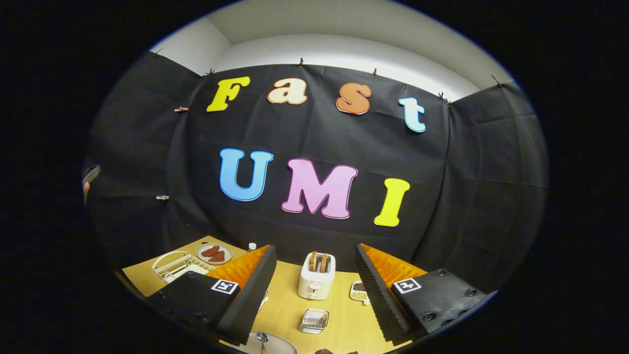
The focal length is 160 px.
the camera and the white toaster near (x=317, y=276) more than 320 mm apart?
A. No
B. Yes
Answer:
B.
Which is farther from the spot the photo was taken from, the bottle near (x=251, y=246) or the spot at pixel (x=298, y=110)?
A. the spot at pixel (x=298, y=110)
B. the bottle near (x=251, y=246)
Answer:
A.
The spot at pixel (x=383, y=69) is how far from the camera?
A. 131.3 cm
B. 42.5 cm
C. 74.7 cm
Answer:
C.
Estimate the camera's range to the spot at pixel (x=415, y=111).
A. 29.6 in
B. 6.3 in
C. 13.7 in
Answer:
A.
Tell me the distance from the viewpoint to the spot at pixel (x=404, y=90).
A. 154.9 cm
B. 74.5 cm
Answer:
B.
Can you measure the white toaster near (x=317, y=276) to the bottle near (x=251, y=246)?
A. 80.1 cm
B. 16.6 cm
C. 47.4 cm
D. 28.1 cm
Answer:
D.
